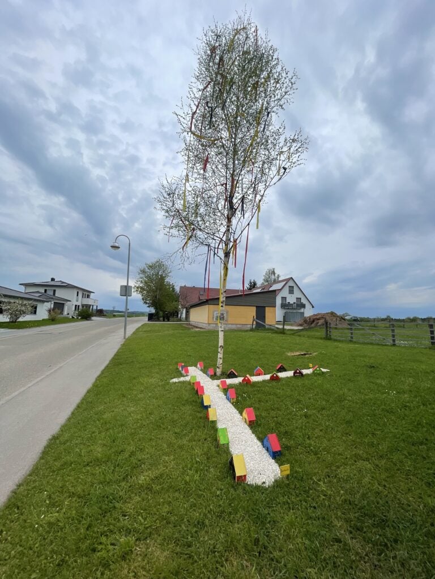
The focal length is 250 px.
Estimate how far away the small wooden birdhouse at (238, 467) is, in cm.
274.8
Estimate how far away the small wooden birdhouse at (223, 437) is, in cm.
339.1
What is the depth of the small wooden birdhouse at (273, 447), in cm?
315.2
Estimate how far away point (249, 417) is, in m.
3.957
